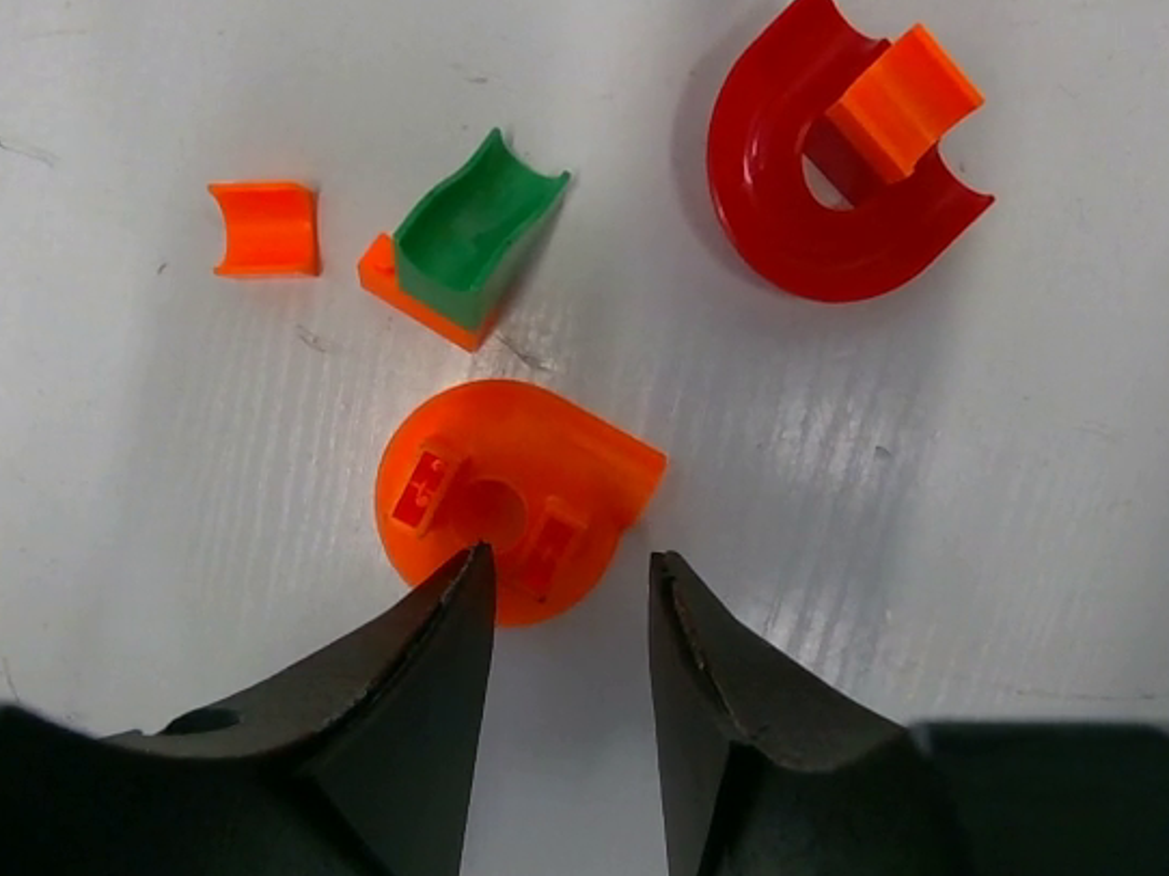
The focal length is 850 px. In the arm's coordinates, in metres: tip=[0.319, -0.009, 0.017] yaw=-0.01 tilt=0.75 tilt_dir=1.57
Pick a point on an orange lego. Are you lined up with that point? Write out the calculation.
Orange lego: pixel (503, 464)
Where the gripper would land, going straight down: (570, 567)
Error right in the picture ≈ -0.012 m
Error up in the picture ≈ 0.018 m
Picture right, in the arm's axes = (cos(yaw), sin(yaw)) = (cos(-0.01), sin(-0.01)) = (1.000, -0.010)
Picture up, in the arm's axes = (-sin(yaw), cos(yaw)) = (0.010, 1.000)
Move = error right × picture right + error up × picture up = -0.012 × (1.000, -0.010) + 0.018 × (0.010, 1.000) = (-0.012, 0.018) m
New position = tip + move = (0.319, -0.009) + (-0.012, 0.018) = (0.307, 0.009) m
Distance to move = √((-0.012)² + 0.018²) = 0.022 m
Lined up (within 0.02 m)? 0.022 ≥ 0.02, so no
